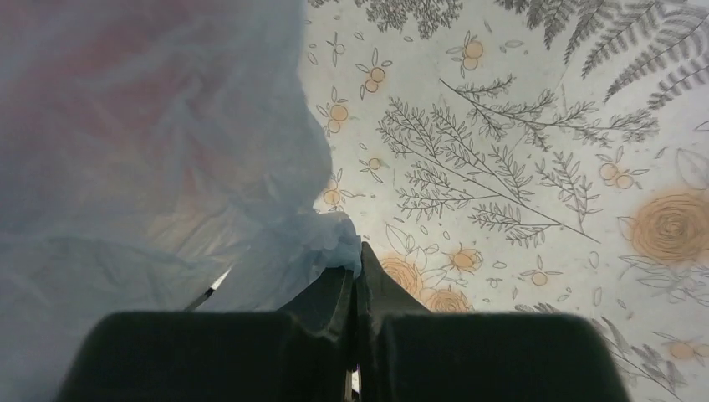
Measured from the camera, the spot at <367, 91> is 239 millimeters away.
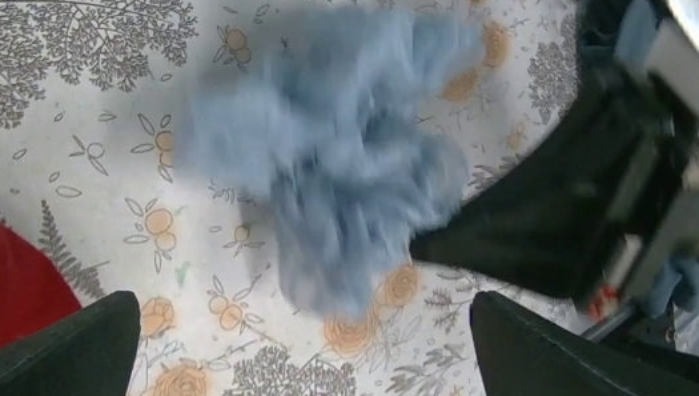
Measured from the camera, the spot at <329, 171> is 251 millimeters away.
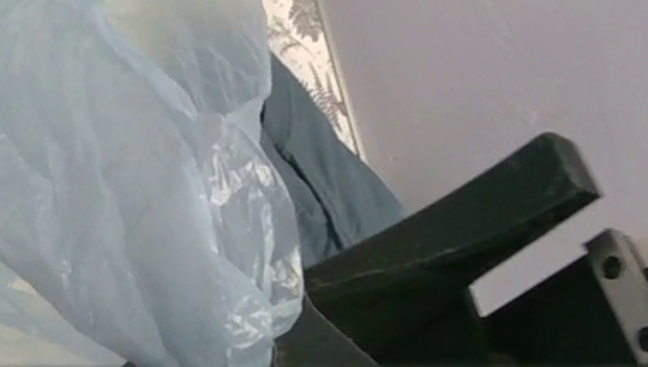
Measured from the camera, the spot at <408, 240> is 200 millimeters away.
